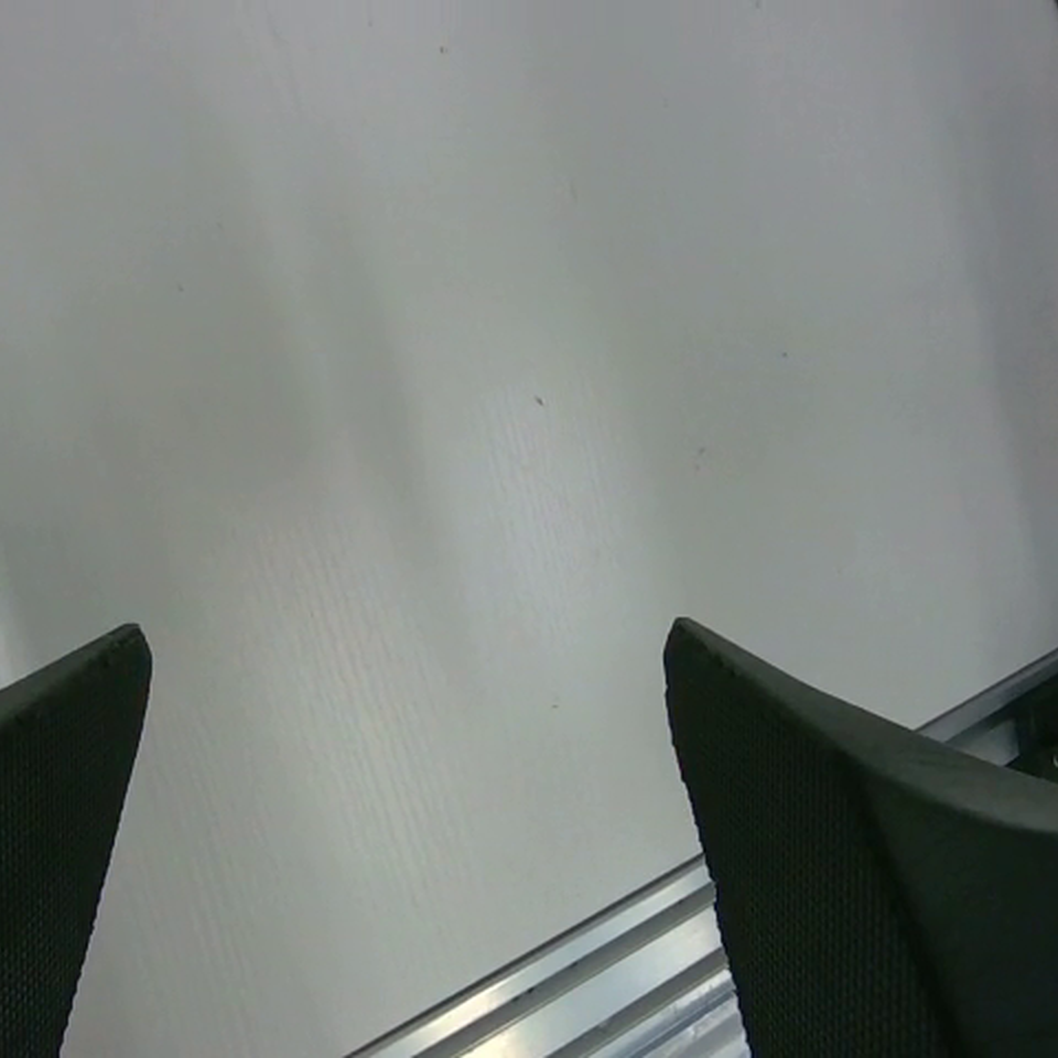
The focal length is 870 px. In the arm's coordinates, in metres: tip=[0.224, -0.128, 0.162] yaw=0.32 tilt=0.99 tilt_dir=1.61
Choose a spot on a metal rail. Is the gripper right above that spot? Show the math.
Metal rail: pixel (684, 970)
Spot straight below the gripper: (225, 611)
Offset right in the image ≈ 0.196 m
Offset up in the image ≈ -0.158 m
Image right, in the arm's axes = (cos(yaw), sin(yaw)) = (cos(0.32), sin(0.32)) = (0.949, 0.315)
Image up, in the arm's axes = (-sin(yaw), cos(yaw)) = (-0.315, 0.949)
Move = offset right × image right + offset up × image up = 0.196 × (0.949, 0.315) + (-0.158) × (-0.315, 0.949) = (0.236, -0.088) m
New position = tip + move = (0.224, -0.128) + (0.236, -0.088) = (0.460, -0.216) m
Distance to move = √(0.236² + (-0.088)²) = 0.252 m
Lined up (within 0.02 m)? 0.252 ≥ 0.02, so no
